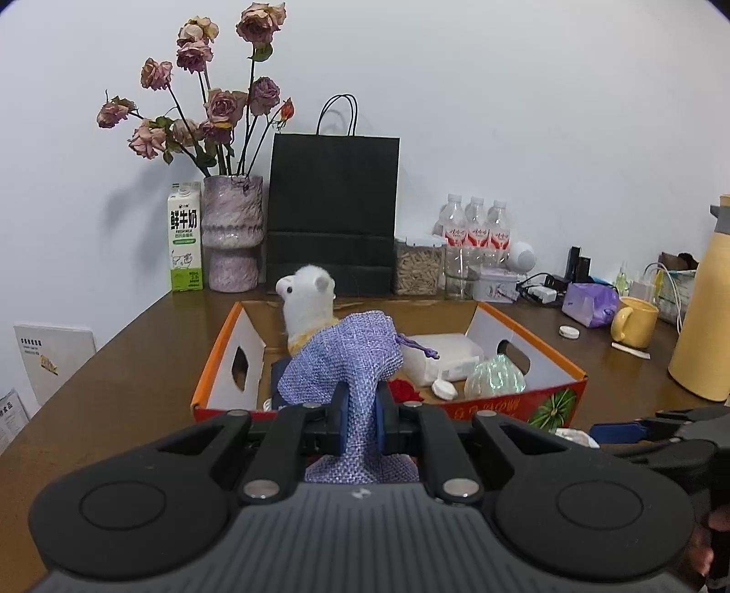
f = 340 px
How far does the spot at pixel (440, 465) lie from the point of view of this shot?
That's 0.068 m.
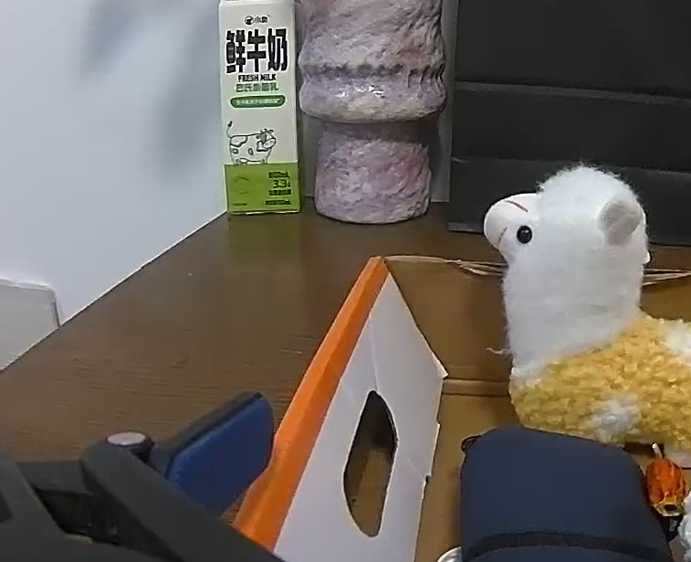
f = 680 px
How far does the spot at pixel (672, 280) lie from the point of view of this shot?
That's 0.293 m.
